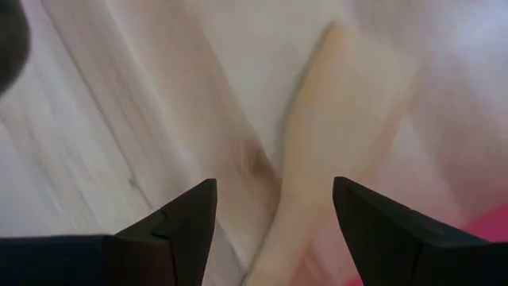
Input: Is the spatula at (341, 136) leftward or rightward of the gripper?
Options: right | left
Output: right
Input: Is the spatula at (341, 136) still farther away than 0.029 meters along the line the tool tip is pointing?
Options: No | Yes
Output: Yes
